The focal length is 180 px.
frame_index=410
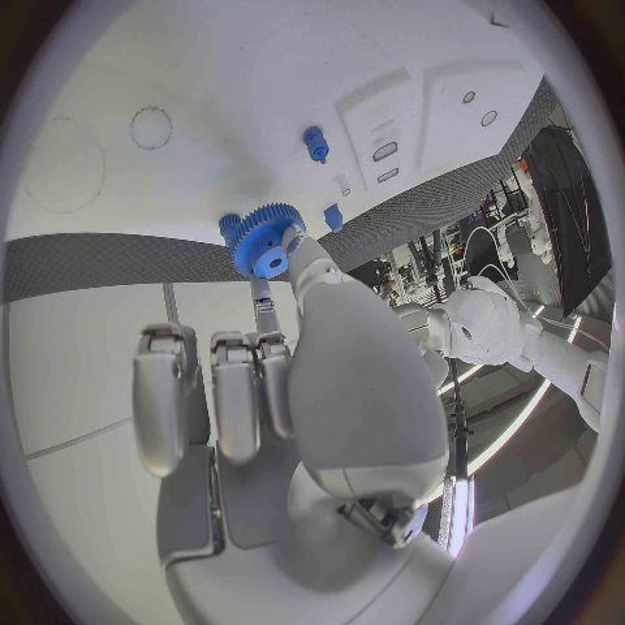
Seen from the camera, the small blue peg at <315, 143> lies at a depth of 10.0 cm.
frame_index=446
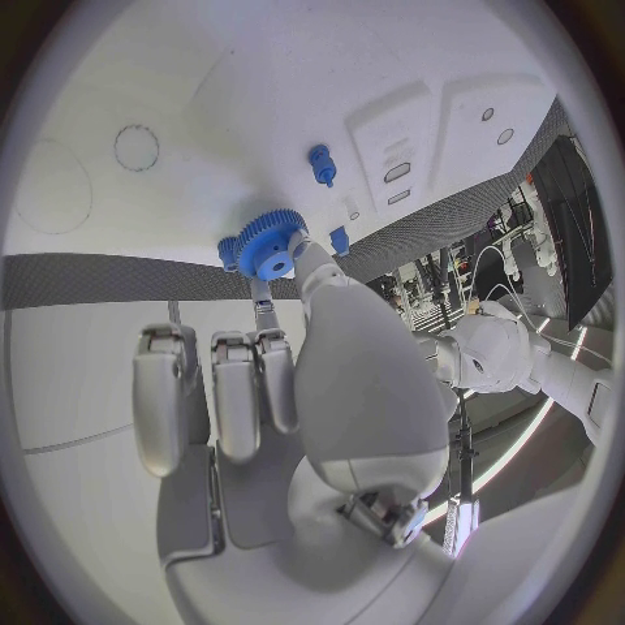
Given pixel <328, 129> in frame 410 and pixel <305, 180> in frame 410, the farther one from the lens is pixel <305, 180> in frame 410.
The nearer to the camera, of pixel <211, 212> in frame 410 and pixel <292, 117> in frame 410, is pixel <292, 117> in frame 410.
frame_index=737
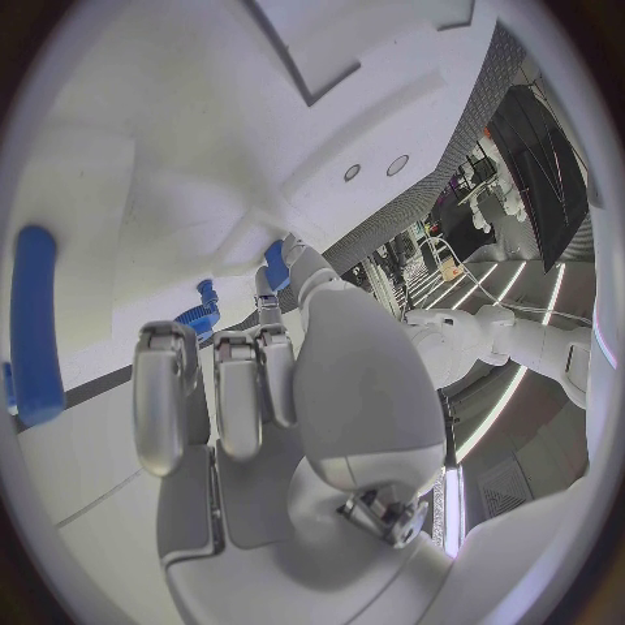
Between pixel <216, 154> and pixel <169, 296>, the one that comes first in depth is pixel <216, 154>.
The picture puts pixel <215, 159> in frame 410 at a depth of 9.3 cm.
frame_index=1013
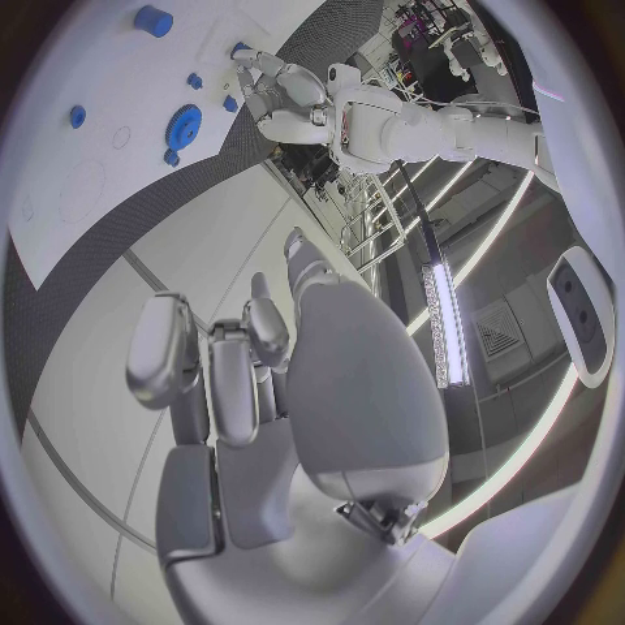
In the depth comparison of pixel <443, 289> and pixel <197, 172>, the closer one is pixel <197, 172>.
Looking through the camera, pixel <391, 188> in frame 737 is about 15.5 cm away.
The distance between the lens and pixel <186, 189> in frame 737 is 5.7 cm.
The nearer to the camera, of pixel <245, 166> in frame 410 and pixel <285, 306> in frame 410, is pixel <245, 166> in frame 410.
